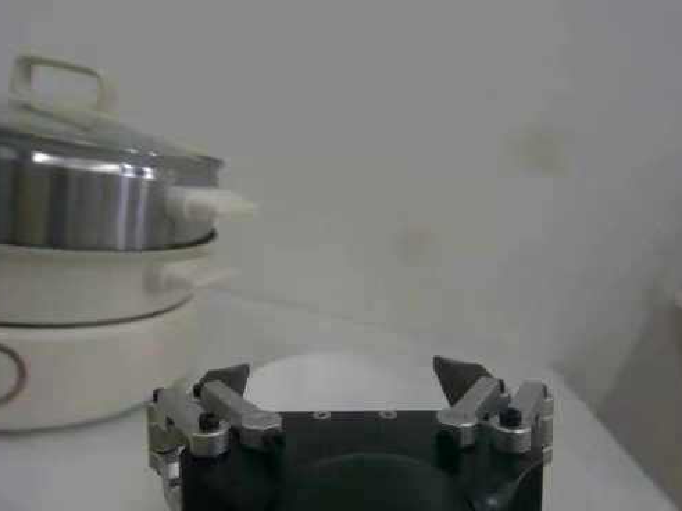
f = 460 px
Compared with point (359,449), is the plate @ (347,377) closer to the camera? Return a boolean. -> False
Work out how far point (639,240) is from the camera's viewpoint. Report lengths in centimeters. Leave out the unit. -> 69
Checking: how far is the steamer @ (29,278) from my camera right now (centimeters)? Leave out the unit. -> 30
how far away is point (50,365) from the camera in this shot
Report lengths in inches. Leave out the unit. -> 13
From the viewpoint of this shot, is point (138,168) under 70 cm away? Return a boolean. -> True
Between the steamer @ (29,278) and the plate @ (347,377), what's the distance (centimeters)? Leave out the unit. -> 32
